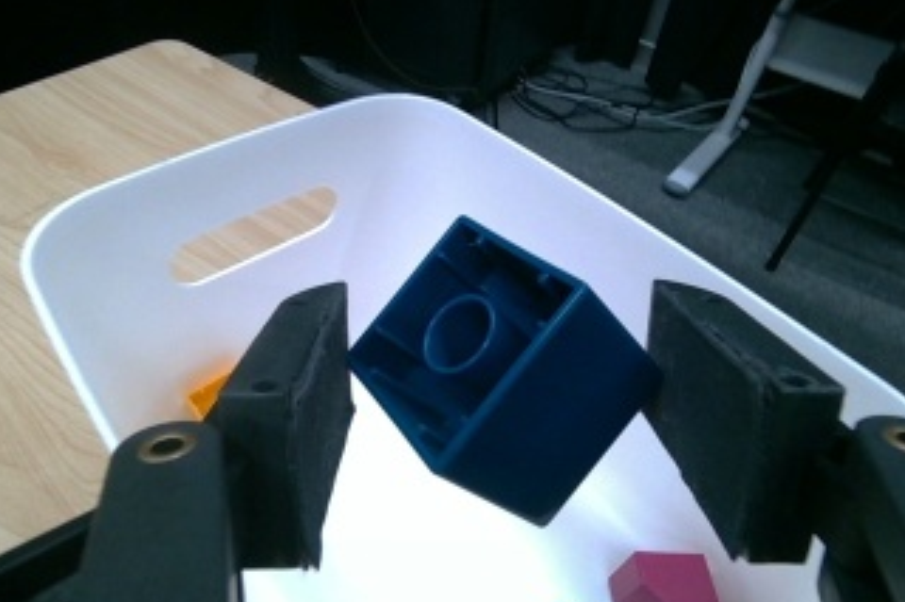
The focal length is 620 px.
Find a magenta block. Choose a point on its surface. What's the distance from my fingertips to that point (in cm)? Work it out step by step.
Where the fingertips would meet: at (494, 329), depth: about 11.2 cm
Magenta block: at (660, 586), depth: about 24.4 cm
Forward = object depth - fingertip depth = 24.4 - 11.2 = 13.2 cm
Right of the fingertips: about 7.7 cm
Down from the fingertips: about 11.3 cm
Total distance = sqrt(forward^2 + right^2 + down^2) = sqrt(13.2^2 + 7.7^2 + 11.3^2) = 19.0 cm
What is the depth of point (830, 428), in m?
0.068
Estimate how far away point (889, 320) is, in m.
1.338
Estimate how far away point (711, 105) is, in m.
1.866
